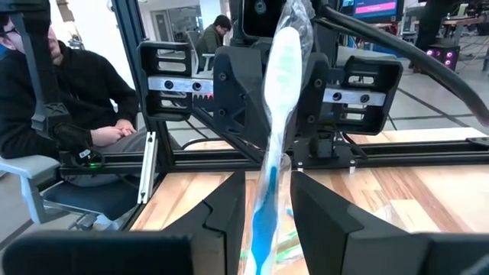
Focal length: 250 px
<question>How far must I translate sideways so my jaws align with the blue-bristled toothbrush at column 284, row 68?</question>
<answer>right 5 mm</answer>
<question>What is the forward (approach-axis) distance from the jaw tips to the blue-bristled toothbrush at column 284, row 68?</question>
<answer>6 mm</answer>
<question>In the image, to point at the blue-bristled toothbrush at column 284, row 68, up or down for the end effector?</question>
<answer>up</answer>
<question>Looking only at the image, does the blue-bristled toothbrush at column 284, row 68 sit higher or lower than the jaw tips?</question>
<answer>higher</answer>
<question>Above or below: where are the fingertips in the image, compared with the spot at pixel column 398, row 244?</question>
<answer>above</answer>
